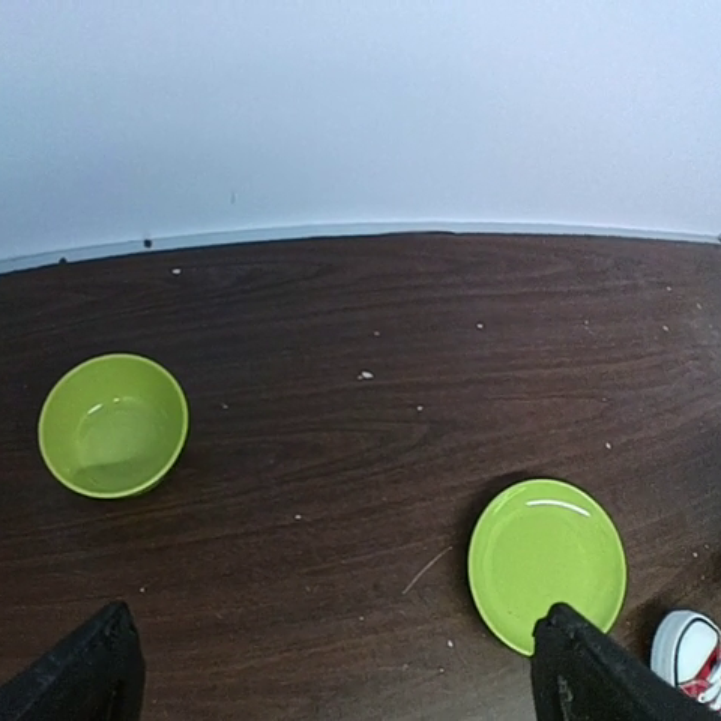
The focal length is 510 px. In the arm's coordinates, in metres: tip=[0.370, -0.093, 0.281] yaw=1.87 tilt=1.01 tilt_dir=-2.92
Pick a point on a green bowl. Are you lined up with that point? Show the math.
Green bowl: at (113, 425)
Going straight down, the gripper lands at: (285, 660)
Offset right in the image ≈ -0.146 m
Offset up in the image ≈ 0.163 m
Image right, in the arm's axes = (cos(yaw), sin(yaw)) = (cos(1.87), sin(1.87)) = (-0.295, 0.956)
Image up, in the arm's axes = (-sin(yaw), cos(yaw)) = (-0.956, -0.295)
Move = offset right × image right + offset up × image up = -0.146 × (-0.295, 0.956) + 0.163 × (-0.956, -0.295) = (-0.113, -0.188) m
Target = tip + move = (0.370, -0.093) + (-0.113, -0.188) = (0.257, -0.281) m
Distance to move = √((-0.113)² + (-0.188)²) = 0.219 m
Lined up (within 0.02 m)? 0.219 ≥ 0.02, so no
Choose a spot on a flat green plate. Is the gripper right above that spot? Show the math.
Flat green plate: at (546, 562)
Going straight down, the gripper lands at: (285, 660)
Offset right in the image ≈ 0.210 m
Offset up in the image ≈ 0.072 m
Image right, in the arm's axes = (cos(yaw), sin(yaw)) = (cos(1.87), sin(1.87)) = (-0.295, 0.956)
Image up, in the arm's axes = (-sin(yaw), cos(yaw)) = (-0.956, -0.295)
Move = offset right × image right + offset up × image up = 0.210 × (-0.295, 0.956) + 0.072 × (-0.956, -0.295) = (-0.131, 0.180) m
Target = tip + move = (0.370, -0.093) + (-0.131, 0.180) = (0.239, 0.087) m
Distance to move = √((-0.131)² + 0.180²) = 0.223 m
Lined up (within 0.02 m)? 0.223 ≥ 0.02, so no
